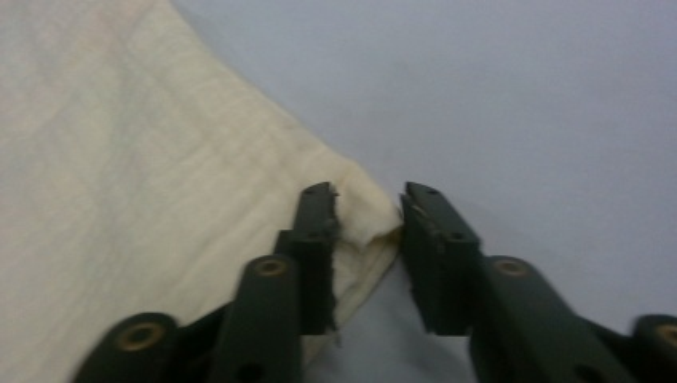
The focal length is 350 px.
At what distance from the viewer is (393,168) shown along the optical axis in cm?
12.4

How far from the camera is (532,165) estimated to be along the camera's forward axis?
0.406ft

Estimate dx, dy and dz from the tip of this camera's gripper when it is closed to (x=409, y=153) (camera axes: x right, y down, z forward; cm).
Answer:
(1.8, -2.1, 1.9)

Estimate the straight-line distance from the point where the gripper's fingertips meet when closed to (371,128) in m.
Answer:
0.040

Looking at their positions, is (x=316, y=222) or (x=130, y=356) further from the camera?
(x=316, y=222)

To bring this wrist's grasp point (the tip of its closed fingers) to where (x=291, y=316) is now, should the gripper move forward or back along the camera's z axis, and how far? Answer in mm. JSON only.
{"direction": "back", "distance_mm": 53}

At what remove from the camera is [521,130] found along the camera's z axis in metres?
0.130

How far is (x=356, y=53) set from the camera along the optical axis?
0.503 ft

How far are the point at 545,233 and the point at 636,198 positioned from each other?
0.033 m

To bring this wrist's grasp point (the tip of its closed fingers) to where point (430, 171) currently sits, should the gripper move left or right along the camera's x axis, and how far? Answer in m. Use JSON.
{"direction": "right", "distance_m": 0.025}

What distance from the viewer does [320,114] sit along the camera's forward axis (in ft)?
0.466

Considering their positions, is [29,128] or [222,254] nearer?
[222,254]

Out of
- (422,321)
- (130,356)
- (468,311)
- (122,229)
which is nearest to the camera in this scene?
(130,356)

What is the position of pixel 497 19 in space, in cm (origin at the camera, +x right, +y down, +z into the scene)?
(7.1, -7.6, 15.2)

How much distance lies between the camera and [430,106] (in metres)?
0.139

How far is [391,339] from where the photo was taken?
0.355 ft

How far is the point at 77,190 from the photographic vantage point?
15.5 centimetres

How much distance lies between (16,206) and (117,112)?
0.059 meters

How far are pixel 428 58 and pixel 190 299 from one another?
0.428 feet

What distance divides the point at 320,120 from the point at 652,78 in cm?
12.8

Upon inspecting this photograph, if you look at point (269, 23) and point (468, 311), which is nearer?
point (468, 311)

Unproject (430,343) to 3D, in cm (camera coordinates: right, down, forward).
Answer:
(2.8, 4.7, 10.7)

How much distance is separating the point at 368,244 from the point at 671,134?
0.117 m

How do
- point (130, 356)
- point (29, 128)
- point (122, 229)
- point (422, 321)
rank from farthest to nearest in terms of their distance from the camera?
1. point (29, 128)
2. point (122, 229)
3. point (422, 321)
4. point (130, 356)

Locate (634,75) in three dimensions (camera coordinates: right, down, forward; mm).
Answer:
(114, -45, 133)

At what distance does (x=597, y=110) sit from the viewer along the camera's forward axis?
12.9 centimetres

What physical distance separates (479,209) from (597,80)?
0.073m
